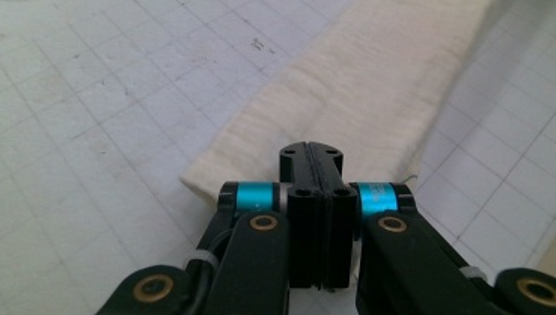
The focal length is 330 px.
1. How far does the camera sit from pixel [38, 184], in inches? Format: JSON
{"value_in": 5.2}
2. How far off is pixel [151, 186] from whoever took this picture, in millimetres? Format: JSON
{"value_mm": 136}
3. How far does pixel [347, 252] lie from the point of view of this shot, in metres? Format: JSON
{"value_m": 0.080}
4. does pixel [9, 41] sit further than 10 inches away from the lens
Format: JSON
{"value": false}
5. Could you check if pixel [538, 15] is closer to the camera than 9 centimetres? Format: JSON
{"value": false}
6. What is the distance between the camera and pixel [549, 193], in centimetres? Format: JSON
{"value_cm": 14.7}
